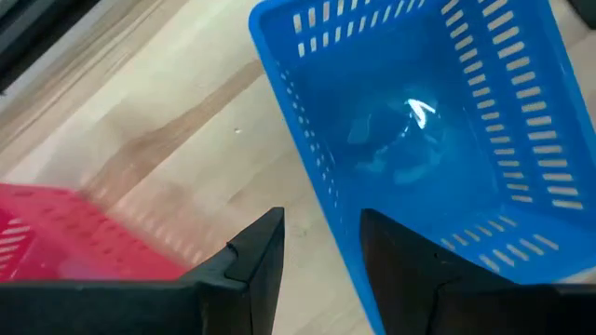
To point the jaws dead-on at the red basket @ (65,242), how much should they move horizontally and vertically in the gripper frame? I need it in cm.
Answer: left 11.4 cm, down 2.0 cm
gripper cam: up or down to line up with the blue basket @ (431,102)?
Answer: up
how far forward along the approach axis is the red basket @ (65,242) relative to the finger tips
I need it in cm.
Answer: approximately 1.7 cm
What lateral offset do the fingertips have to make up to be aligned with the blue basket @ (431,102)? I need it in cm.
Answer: right 6.7 cm
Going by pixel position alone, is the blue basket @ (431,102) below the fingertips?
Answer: no
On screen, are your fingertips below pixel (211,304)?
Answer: no
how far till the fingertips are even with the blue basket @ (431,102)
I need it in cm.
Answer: approximately 8.4 cm
